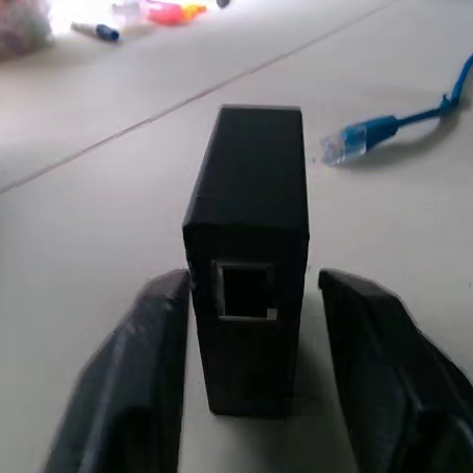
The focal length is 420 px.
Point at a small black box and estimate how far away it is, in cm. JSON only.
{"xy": [248, 249], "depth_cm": 7.9}
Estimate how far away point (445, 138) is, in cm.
18.5
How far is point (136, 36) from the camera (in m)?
0.396
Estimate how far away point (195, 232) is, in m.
0.078
